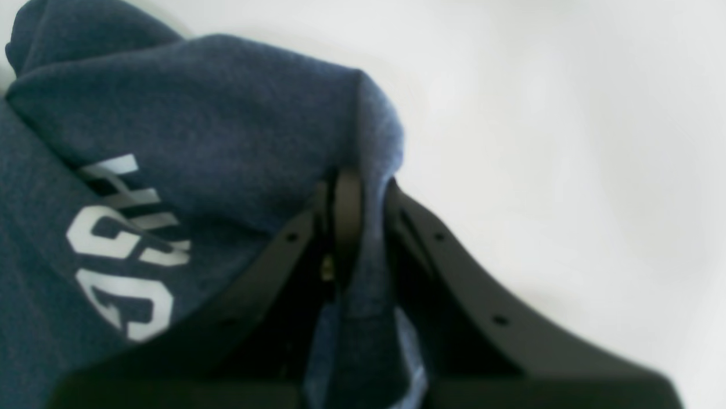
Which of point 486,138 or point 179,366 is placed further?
point 486,138

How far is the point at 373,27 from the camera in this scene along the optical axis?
0.15m

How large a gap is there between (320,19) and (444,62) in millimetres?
64

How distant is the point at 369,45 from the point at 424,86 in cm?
3.3

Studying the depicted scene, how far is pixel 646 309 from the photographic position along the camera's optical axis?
13.8cm

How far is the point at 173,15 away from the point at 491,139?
174 mm

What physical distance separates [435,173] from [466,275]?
90mm

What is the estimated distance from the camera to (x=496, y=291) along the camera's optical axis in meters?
0.07

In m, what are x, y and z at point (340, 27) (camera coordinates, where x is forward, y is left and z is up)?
(0.155, 0.011, 0.086)

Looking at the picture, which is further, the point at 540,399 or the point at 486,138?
the point at 486,138

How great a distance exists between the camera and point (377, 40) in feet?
0.50

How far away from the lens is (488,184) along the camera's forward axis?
0.495 ft

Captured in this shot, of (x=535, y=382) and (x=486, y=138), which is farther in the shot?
(x=486, y=138)

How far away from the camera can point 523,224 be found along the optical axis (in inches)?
5.85

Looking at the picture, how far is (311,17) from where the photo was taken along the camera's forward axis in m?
0.16

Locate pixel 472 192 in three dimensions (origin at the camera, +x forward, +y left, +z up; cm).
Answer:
(15.2, -5.2, 0.6)

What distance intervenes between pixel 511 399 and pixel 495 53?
0.493ft

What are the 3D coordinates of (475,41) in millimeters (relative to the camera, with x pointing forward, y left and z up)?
(148, -53, 76)

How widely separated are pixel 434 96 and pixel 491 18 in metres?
0.04

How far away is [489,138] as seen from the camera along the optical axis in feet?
0.49

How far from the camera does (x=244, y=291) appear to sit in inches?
2.64
